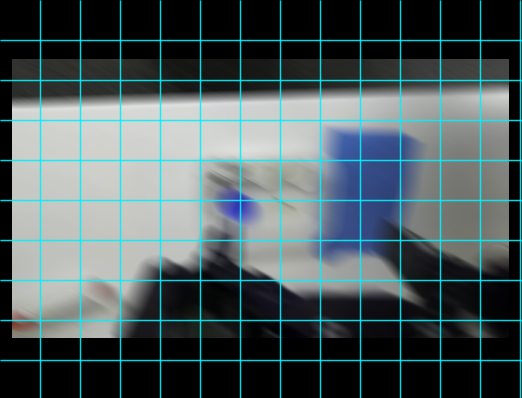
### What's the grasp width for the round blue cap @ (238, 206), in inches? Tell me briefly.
It measures about 1.5 inches.

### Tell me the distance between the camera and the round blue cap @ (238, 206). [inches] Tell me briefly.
Roughly 14.8 inches from the viewpoint.

